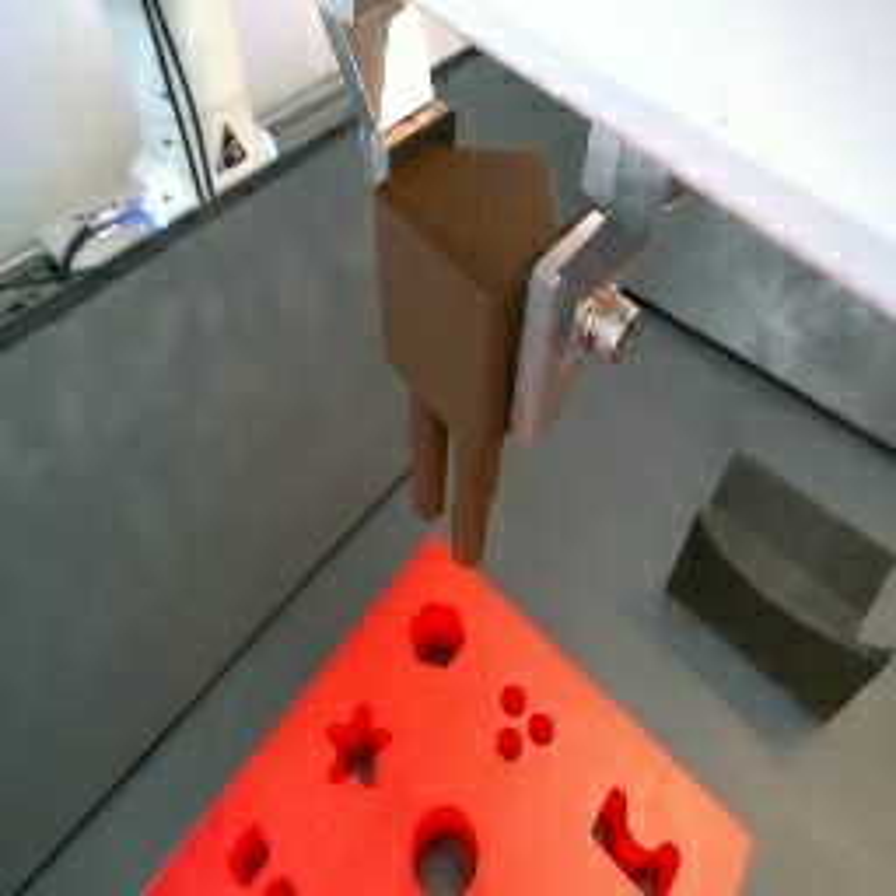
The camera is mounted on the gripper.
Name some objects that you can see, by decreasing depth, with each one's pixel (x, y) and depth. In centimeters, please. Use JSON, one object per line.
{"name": "dark gray curved block", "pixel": [768, 568], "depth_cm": 42.2}
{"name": "red board with holes", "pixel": [446, 715], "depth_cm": 32.8}

